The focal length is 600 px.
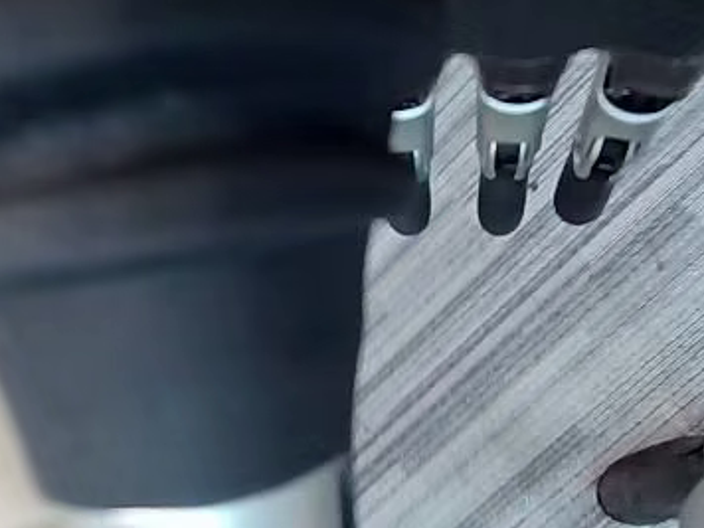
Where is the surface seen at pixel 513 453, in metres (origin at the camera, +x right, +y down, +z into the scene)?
(0.159, 0.187, 0.562)

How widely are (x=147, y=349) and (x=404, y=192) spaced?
32 millimetres

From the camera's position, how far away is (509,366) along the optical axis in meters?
0.597

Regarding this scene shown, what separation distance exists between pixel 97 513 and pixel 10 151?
33 mm

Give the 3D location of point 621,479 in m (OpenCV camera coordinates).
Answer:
(0.238, 0.189, 0.491)

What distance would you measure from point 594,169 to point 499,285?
478mm

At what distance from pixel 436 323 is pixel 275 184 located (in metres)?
0.617

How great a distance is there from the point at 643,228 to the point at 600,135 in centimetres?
48.7

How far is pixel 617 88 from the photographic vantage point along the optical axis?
130 millimetres

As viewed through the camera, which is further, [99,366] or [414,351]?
[414,351]

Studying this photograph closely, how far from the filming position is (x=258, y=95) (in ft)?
0.173

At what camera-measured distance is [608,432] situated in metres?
0.528

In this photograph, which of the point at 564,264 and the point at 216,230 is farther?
the point at 564,264

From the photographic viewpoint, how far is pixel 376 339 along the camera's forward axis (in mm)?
689

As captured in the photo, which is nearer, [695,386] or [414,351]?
[695,386]

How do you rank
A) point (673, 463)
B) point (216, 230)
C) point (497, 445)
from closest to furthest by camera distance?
point (216, 230)
point (673, 463)
point (497, 445)

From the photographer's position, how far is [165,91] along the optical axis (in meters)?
0.050

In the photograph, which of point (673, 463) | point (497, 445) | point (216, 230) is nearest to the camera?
point (216, 230)

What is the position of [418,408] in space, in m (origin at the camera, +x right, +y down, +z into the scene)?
(0.071, 0.156, 0.631)

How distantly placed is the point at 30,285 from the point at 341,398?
3.0 cm

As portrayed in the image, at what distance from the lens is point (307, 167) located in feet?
0.177

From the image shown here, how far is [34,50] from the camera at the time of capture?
0.159 feet

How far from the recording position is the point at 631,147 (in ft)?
0.508
